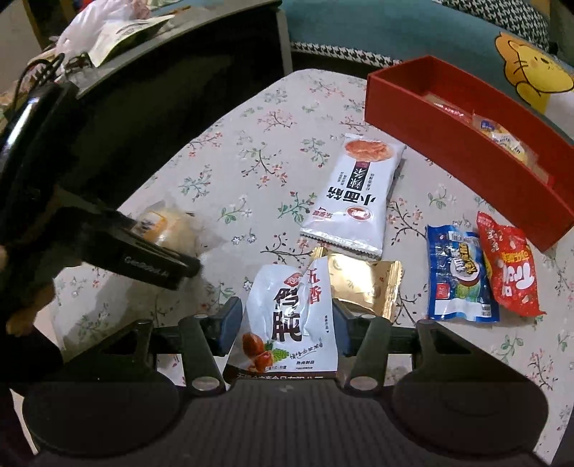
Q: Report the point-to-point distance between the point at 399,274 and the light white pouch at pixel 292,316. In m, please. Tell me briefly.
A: 0.116 m or so.
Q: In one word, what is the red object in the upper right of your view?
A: Box
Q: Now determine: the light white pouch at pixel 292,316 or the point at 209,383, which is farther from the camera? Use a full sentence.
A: The light white pouch at pixel 292,316 is the farther one.
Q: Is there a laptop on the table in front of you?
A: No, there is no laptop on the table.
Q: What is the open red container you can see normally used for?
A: It is normally used for holding or storing things.
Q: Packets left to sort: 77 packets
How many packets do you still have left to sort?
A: There are 77 packets left to sort.
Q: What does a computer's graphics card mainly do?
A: It mainly processes and produces the images shown on the screen.
